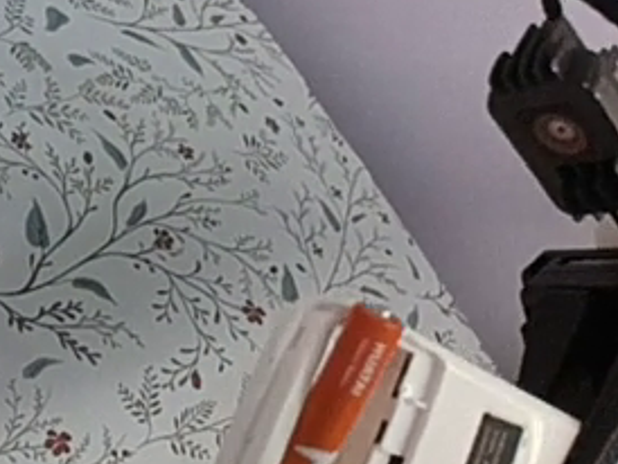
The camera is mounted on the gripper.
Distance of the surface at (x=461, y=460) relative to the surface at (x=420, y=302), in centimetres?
Around 51 centimetres, point to point.
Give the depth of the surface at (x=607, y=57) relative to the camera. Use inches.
About 7 inches from the camera.
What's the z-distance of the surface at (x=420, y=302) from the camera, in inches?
The camera is 26 inches from the surface at (x=420, y=302).
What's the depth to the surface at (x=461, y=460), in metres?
Roughly 0.16 metres.
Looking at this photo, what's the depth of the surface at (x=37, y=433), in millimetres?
The camera is 332 millimetres from the surface at (x=37, y=433).
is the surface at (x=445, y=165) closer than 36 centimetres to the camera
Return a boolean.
False
